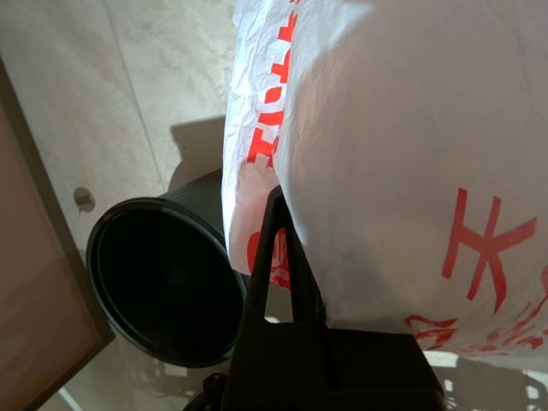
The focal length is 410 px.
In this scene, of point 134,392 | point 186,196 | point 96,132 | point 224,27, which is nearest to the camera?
point 186,196

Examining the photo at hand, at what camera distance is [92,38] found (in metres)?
0.75

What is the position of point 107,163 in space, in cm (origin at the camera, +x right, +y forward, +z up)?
(-34.6, 84.1, 8.7)

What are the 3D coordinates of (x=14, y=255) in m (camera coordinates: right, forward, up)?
(-0.543, 0.836, -0.105)

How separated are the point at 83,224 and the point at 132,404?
0.55 metres

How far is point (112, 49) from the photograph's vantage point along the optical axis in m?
0.74

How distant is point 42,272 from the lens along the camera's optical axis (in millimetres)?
885

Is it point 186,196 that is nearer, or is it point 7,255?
point 186,196

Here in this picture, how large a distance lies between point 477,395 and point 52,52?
1.04 m

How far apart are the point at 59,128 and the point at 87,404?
84.1cm

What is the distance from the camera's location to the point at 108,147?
0.82m

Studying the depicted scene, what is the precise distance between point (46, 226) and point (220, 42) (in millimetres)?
578

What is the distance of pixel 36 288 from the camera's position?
2.860 ft

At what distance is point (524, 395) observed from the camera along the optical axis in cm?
70.9

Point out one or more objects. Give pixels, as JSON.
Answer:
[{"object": "new bag", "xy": [465, 153]}]

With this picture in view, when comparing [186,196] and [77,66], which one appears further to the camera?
[77,66]

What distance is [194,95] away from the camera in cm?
71.7

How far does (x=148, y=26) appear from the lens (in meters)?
0.70
